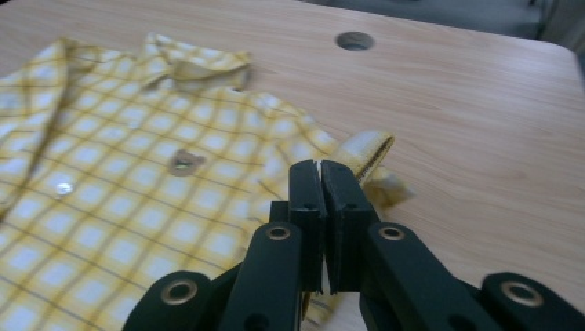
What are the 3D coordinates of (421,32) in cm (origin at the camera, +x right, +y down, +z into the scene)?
(17.0, -17.4, 39.2)

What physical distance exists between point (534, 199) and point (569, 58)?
0.234 meters

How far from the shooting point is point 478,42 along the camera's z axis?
0.374 metres

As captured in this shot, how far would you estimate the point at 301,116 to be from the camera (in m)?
0.292

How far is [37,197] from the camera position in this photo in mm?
236

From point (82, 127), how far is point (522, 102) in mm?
435

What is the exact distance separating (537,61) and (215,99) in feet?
1.202

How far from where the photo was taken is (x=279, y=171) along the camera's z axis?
9.79 inches

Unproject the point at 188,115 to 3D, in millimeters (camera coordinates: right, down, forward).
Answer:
(-102, -49, 296)

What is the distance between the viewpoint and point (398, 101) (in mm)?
304

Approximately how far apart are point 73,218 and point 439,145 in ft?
0.995

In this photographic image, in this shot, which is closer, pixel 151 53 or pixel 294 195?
pixel 294 195

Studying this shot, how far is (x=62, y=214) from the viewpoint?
227 mm

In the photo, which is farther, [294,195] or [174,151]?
[174,151]

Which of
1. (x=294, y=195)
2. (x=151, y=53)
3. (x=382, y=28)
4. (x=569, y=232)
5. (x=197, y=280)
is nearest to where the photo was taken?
(x=197, y=280)

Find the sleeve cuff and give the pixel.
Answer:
[370,156]

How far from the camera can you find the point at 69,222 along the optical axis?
22.2cm

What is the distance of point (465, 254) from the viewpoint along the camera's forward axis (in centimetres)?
20.2
